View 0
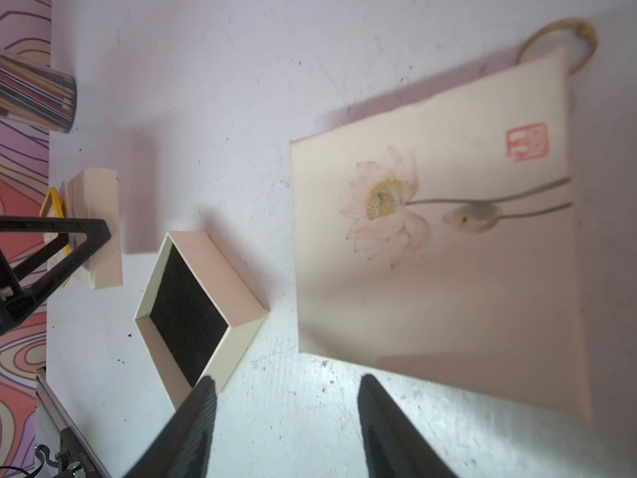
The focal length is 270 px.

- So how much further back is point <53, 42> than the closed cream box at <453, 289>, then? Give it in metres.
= 0.336
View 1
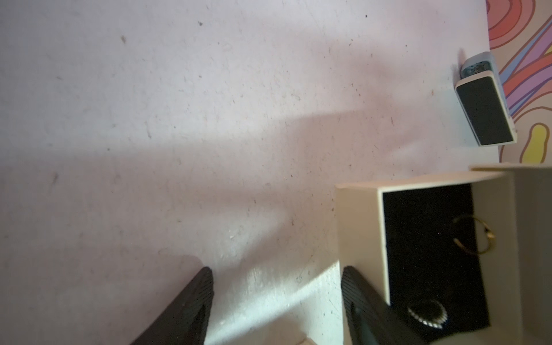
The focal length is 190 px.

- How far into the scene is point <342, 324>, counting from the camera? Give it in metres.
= 0.147
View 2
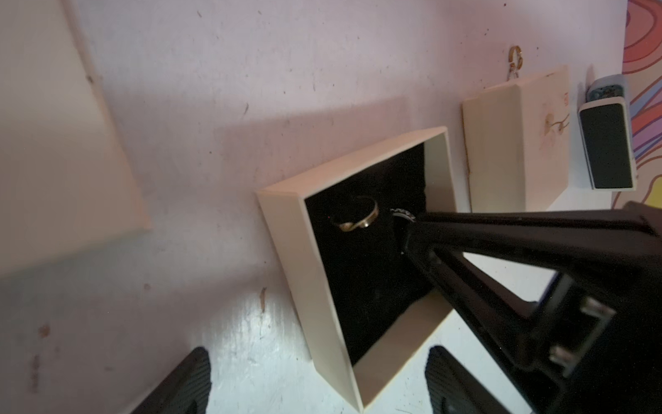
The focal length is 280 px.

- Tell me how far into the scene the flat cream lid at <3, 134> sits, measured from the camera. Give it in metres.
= 0.053
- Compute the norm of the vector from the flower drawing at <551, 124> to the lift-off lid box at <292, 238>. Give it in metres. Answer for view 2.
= 0.200
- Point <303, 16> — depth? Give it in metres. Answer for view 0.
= 0.162
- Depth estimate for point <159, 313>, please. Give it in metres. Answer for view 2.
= 0.091
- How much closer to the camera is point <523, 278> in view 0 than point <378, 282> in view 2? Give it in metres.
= 0.061
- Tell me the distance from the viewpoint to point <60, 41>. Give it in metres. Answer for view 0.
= 0.408
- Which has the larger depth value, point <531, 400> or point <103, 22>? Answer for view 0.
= point <103, 22>
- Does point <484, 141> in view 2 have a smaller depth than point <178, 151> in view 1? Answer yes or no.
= no
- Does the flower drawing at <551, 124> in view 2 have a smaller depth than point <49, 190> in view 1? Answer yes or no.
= no
